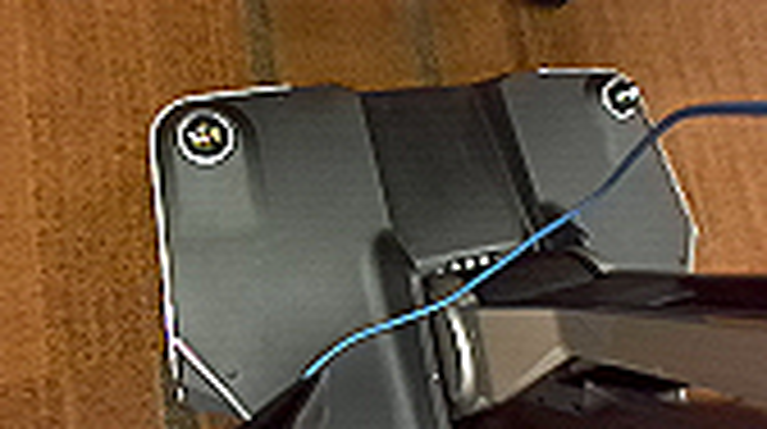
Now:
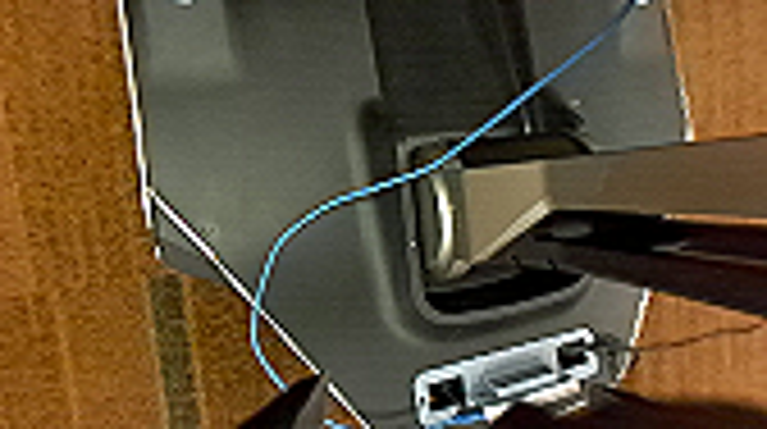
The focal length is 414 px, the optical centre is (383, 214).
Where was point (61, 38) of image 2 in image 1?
[90, 133]
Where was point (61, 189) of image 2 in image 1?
[80, 269]
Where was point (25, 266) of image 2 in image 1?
[39, 348]
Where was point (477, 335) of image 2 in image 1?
hidden
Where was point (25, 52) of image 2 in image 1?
[57, 146]
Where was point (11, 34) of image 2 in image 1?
[47, 132]
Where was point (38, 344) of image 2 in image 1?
out of view
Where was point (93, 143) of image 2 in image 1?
[113, 224]
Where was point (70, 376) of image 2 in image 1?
out of view
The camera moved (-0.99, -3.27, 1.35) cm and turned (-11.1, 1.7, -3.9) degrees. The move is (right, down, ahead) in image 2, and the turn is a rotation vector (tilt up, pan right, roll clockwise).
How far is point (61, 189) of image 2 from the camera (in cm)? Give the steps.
Match in image 1: (80, 269)
Lens distortion: small
Without the rotation = (80, 269) rotated by (11.1, -1.7, 3.9) degrees = (61, 167)
Shift in y = 167 − 189 = -22 px
Pixels from centre = 167 − 214 = -47 px
Depth = (focal length × move down − pixels from centre × move ahead) / shift = (414 × (-3.27) − (-47) × 1.35) / (-22) = (-1353.78 − (-63.45)) / (-22) = -1290.33 / (-22) = 58.7 cm
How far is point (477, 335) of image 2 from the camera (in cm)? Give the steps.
Match in image 1: hidden, so can't triangulate
Estimated depth ≈ 44.1 cm
